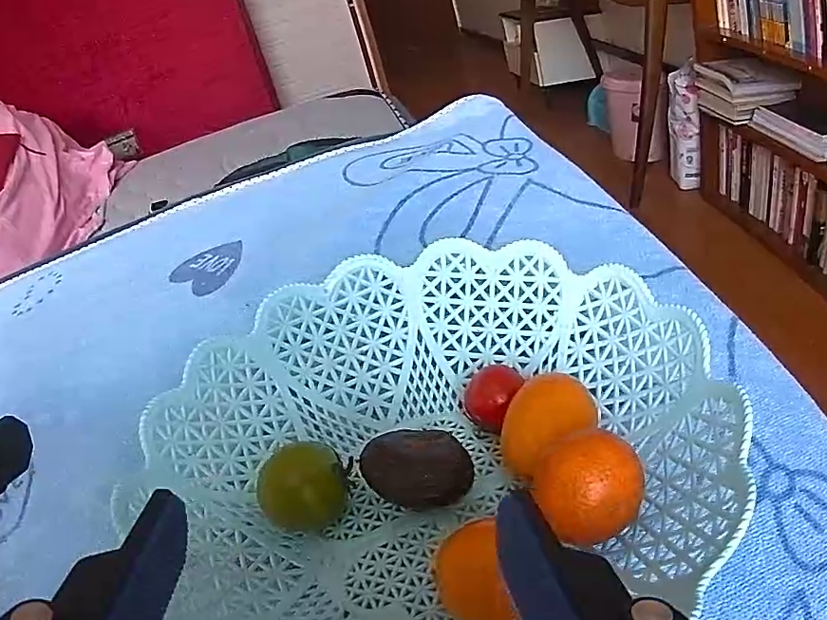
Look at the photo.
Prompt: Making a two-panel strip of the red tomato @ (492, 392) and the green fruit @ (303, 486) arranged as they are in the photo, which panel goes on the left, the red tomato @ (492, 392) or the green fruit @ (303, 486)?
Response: the green fruit

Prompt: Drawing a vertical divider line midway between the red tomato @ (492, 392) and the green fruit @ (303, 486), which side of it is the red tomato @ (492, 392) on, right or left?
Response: right

